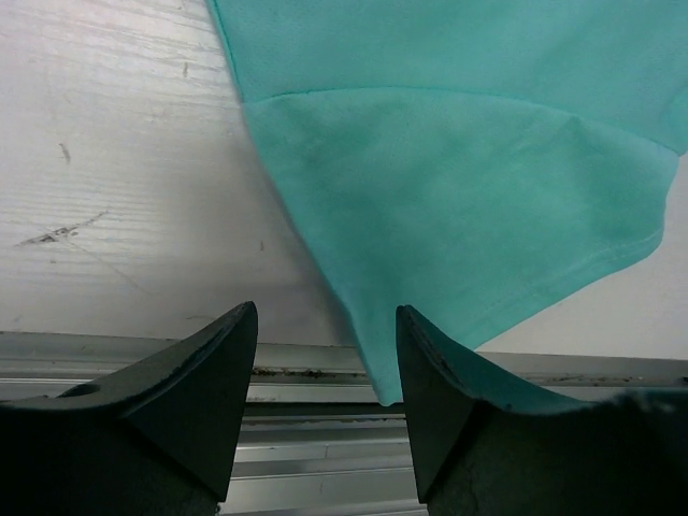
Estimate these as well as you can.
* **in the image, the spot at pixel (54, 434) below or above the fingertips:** below
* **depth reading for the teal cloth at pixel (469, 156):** 174 mm
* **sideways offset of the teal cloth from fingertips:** 56 mm right
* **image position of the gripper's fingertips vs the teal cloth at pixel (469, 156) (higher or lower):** lower
